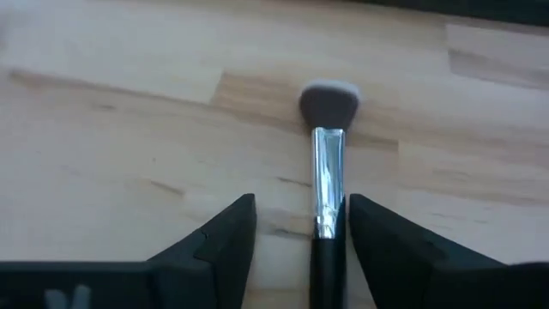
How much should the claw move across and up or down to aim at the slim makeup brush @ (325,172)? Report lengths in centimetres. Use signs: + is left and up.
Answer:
-0.6, 1.7
